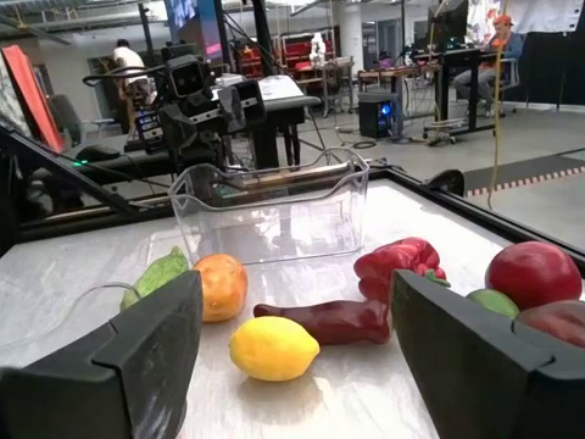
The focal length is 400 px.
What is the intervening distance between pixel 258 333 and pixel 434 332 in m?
0.237

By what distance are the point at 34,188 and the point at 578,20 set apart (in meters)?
5.151

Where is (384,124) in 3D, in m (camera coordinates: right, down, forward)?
(0.959, -0.999, 4.279)

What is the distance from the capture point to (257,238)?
522 millimetres

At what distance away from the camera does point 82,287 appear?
0.512m

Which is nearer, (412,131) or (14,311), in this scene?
(14,311)

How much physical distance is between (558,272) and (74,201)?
2.689 ft

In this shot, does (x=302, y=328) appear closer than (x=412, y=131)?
Yes

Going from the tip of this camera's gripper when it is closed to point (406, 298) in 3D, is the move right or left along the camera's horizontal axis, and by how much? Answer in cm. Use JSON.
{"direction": "right", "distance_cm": 2.7}

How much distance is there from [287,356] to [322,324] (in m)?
0.057

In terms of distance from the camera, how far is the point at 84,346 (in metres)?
0.062

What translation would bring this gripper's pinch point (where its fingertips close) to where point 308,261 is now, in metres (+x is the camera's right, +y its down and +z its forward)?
(0.020, 0.036, 0.412)

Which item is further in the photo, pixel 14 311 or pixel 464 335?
pixel 14 311

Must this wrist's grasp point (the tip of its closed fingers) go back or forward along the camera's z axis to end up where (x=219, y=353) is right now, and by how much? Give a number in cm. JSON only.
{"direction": "forward", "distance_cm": 24.5}

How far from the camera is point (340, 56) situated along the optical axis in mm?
4635

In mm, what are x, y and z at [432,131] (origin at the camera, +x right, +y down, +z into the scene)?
(1448, -926, 4281)

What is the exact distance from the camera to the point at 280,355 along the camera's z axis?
0.300 m

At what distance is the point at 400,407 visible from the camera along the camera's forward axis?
0.284 meters

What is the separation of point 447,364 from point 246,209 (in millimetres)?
433

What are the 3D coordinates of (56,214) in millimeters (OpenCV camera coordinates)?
(-492, -12, 776)

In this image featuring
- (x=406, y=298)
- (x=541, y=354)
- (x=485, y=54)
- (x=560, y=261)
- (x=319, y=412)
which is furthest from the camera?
(x=485, y=54)

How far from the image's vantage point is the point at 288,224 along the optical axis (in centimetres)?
52.0

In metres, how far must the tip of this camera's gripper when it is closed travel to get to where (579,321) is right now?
0.272

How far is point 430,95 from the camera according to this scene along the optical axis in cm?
452.2

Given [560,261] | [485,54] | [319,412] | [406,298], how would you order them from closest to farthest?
[406,298], [319,412], [560,261], [485,54]

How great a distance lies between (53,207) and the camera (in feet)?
2.568

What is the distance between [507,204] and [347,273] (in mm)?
2576
